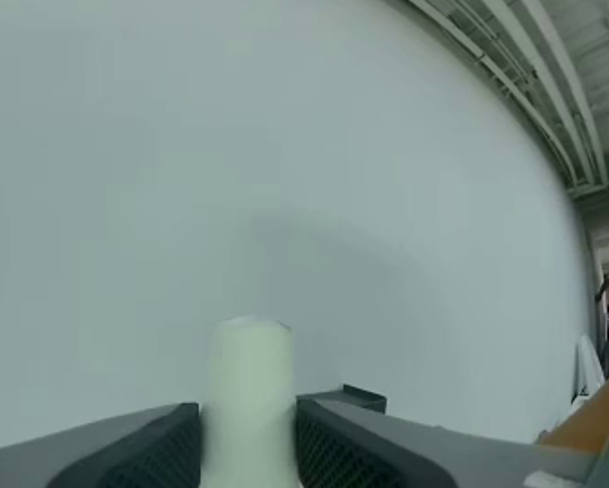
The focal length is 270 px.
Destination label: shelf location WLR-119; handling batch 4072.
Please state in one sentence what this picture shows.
A gripper with dark, textured pads holds a pale cylindrical object in front of a large, plain, light-coloured wall.
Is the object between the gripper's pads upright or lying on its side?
It appears upright in the picture.
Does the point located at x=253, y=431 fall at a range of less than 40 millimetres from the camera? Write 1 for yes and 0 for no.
0
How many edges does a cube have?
Twelve edges
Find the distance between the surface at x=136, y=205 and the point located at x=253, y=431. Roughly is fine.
301 millimetres
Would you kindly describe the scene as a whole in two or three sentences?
The view is dominated by a broad, pale wall that appears curved, with pipes and beams along the ceiling at the upper right. At the bottom, two dark gripper pads are positioned on either side of a whitish cylinder. An orange-brown surface and some indistinct items are visible at the lower right edge.
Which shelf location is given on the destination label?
The shelf location given is WLR-119.
